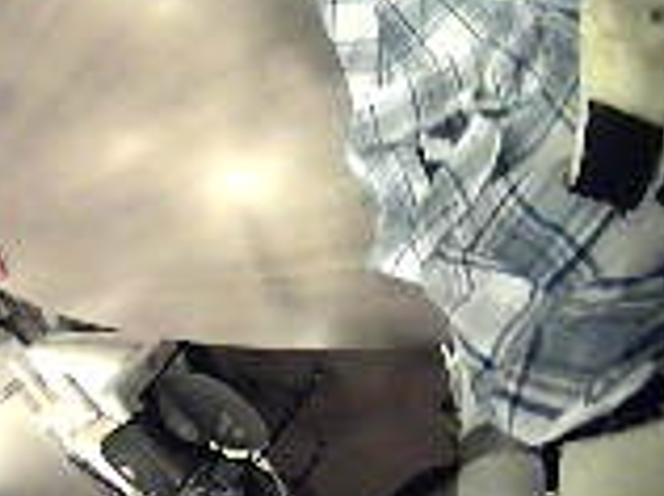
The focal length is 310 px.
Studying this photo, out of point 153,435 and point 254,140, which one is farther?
point 153,435

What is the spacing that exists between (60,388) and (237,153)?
8.752 ft

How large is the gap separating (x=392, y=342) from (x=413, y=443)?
63.32 inches

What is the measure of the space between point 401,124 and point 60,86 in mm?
423

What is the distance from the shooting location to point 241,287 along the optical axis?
1.161 feet

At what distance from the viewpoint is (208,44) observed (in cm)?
23.3

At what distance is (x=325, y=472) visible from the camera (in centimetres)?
196.3

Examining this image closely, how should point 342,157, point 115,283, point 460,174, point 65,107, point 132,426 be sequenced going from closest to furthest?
1. point 460,174
2. point 342,157
3. point 65,107
4. point 115,283
5. point 132,426

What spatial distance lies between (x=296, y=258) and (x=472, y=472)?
282mm

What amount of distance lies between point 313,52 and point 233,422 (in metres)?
1.390

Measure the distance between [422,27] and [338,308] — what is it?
0.861 feet

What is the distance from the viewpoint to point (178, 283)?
0.380 metres

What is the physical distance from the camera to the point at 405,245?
0.743 feet

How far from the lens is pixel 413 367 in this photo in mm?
1336

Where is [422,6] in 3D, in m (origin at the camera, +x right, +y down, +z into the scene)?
(0.072, -0.160, 0.183)

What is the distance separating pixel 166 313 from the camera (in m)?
0.418

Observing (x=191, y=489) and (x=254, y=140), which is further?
(x=191, y=489)

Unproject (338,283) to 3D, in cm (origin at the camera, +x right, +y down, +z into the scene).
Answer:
(0.7, 3.6, 31.9)

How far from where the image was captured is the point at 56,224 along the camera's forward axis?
16.01 inches

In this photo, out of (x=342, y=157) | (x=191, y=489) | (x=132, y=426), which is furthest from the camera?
(x=191, y=489)

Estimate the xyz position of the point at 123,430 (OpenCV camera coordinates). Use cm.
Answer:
(-79.2, 78.5, 99.5)

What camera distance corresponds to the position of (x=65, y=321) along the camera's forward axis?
78.45 inches

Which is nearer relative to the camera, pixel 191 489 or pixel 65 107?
pixel 65 107
